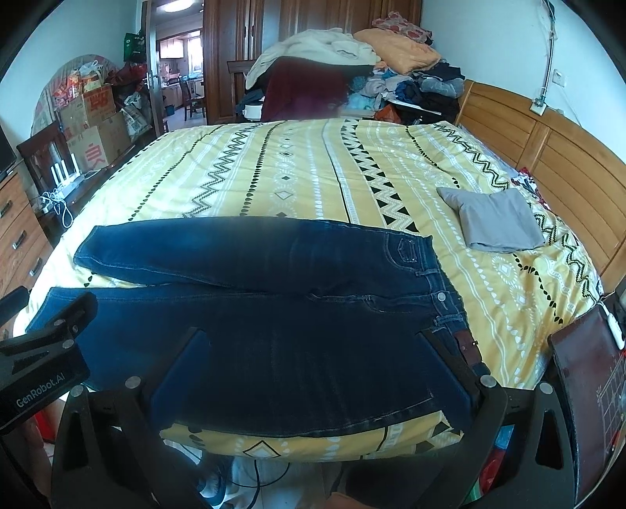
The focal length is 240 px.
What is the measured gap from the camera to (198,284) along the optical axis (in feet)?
1.20

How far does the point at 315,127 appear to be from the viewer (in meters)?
1.16

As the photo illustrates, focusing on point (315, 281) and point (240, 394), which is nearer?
point (240, 394)

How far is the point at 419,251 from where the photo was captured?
49.7 centimetres

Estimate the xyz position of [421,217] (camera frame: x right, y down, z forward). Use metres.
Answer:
(0.304, -0.118, 0.617)

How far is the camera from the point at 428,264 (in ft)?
1.54

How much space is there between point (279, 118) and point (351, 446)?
172.4 centimetres

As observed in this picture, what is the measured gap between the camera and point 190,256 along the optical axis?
1.326 feet

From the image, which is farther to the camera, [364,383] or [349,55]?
[349,55]

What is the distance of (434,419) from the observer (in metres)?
0.27

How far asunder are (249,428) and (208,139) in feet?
3.75

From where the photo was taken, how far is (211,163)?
0.77m

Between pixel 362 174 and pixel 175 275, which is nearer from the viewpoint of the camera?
pixel 175 275

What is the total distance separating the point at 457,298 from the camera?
413 mm

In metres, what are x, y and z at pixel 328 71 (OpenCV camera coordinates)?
(0.108, -1.291, 1.268)

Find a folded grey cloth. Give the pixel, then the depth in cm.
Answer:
[497,219], 59.6 cm

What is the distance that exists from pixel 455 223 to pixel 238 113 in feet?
5.75

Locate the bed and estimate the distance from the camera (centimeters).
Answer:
[313, 176], 73.3 centimeters

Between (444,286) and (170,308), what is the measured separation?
1.661 feet
